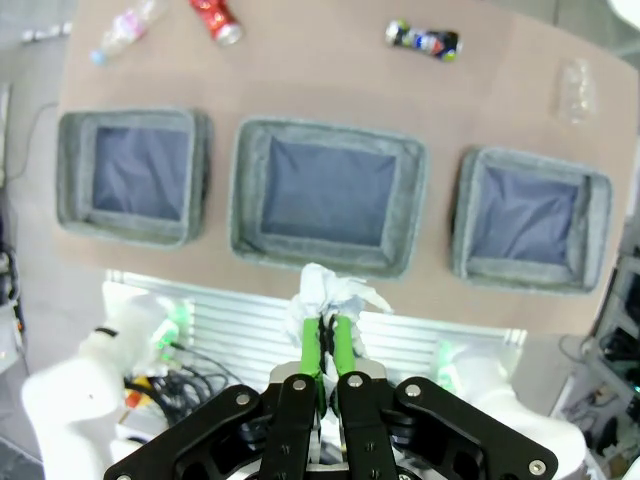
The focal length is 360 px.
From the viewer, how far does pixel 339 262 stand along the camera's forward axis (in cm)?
61.4

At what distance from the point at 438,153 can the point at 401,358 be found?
48.8 centimetres

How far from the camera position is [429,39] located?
49.2cm

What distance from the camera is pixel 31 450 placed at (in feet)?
6.807

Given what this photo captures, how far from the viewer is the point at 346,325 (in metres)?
0.137

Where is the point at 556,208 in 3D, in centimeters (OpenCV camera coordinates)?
(44.2, -7.3, 57.6)

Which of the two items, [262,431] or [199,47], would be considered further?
[199,47]

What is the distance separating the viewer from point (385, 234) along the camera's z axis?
0.606 metres

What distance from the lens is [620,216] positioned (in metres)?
0.574

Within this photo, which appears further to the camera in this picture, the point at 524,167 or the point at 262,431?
the point at 524,167

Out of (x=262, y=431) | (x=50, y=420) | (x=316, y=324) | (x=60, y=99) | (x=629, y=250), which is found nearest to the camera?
(x=262, y=431)

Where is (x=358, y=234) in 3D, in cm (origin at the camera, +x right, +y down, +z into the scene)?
(6.9, -2.3, 61.3)

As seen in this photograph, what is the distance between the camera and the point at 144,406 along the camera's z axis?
33.03 inches

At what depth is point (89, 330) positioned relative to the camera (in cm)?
171.2

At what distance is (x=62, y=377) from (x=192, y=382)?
0.425m

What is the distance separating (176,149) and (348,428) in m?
0.605

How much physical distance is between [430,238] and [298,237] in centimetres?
22.7

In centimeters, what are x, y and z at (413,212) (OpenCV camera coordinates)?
(14.7, -5.4, 54.7)

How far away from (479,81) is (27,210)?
2155mm

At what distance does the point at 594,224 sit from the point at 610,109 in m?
0.254

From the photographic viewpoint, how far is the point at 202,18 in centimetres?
53.7

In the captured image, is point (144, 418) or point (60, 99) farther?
point (144, 418)

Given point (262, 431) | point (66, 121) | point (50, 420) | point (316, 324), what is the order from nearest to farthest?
point (262, 431) < point (316, 324) < point (50, 420) < point (66, 121)
